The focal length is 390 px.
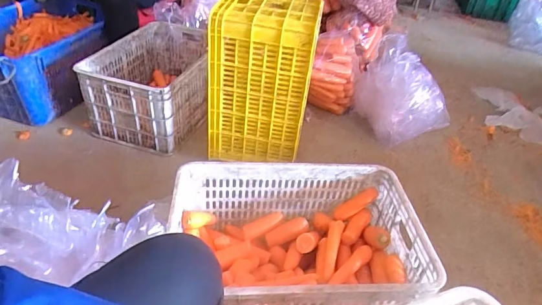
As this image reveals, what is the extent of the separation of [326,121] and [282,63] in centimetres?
58.0

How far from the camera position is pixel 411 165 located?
1479 mm

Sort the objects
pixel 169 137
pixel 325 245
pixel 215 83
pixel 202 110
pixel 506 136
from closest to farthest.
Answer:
pixel 325 245 < pixel 215 83 < pixel 169 137 < pixel 202 110 < pixel 506 136

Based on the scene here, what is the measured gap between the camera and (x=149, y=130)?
132.8cm

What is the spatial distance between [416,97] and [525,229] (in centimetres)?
56.3

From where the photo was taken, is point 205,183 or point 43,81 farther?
point 43,81

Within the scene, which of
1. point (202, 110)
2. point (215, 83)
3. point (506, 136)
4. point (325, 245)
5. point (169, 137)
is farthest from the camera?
point (506, 136)

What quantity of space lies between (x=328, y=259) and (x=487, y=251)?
0.648m

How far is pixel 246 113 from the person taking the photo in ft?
3.948

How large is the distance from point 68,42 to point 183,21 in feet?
1.459

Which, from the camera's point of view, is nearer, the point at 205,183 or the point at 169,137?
the point at 205,183

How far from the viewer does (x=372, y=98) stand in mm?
1589

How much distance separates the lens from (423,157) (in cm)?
148.3

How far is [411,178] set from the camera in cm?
146.3

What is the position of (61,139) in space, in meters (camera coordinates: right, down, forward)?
(-0.761, -0.048, 1.413)

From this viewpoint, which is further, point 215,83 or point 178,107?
point 178,107

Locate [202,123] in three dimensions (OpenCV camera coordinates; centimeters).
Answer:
(-26.5, -11.2, 150.6)

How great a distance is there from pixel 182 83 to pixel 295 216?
1.954 ft

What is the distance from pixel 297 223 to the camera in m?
0.995

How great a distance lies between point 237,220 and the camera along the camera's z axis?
1.027 metres

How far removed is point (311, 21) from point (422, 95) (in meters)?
0.595

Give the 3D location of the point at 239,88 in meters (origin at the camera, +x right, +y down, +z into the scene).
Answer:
(-0.094, -0.192, 1.160)

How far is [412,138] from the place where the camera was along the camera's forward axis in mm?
1513
